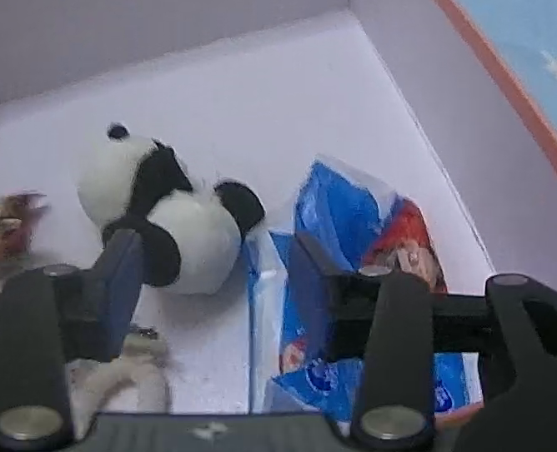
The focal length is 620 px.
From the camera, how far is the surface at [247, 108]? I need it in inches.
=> 16 in.
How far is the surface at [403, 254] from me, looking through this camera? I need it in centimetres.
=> 30 cm.
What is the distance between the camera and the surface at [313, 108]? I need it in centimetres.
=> 39 cm.
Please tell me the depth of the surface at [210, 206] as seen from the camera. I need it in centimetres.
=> 30 cm.
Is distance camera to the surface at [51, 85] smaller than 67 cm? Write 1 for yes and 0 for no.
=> 1
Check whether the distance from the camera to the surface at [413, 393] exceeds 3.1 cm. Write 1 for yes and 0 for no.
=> 1
